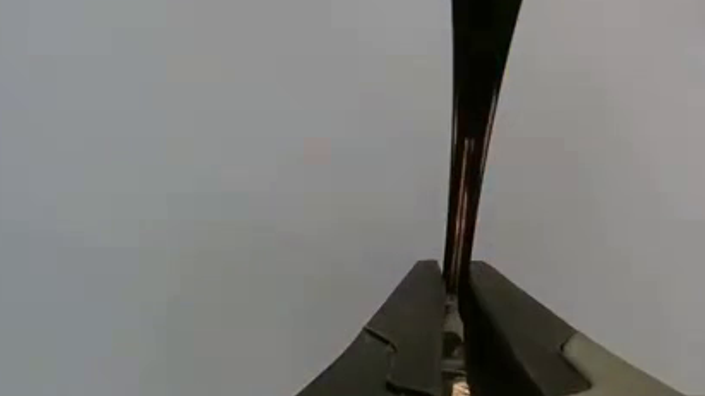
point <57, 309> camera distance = 17 cm.
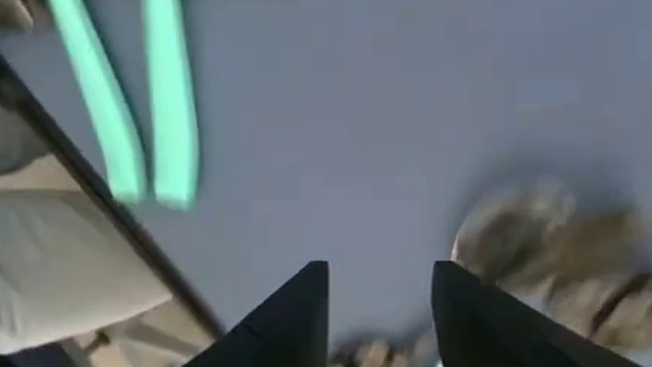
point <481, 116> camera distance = 17 cm.
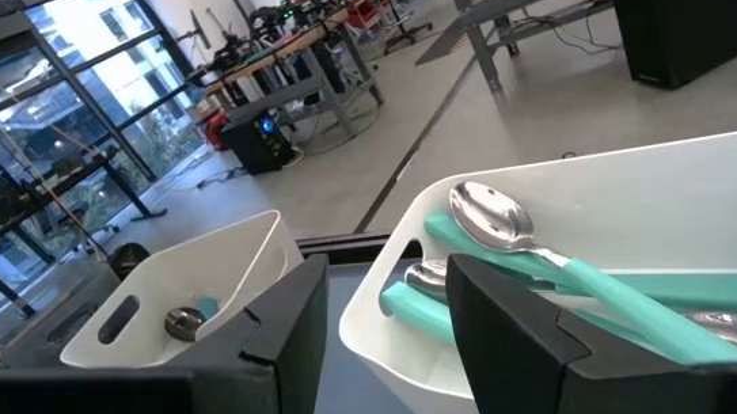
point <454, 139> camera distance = 254 cm.
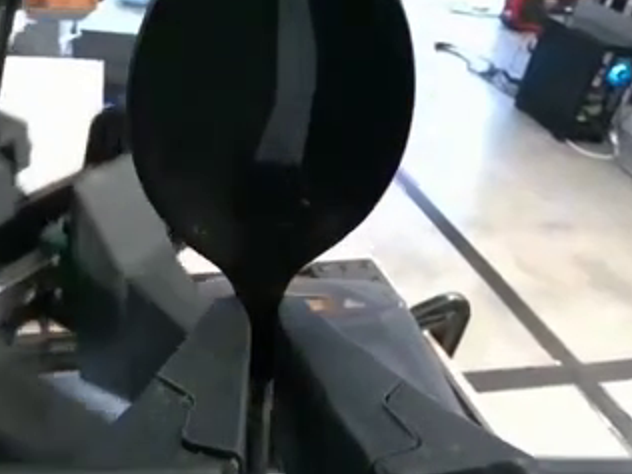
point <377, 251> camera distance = 221 cm.
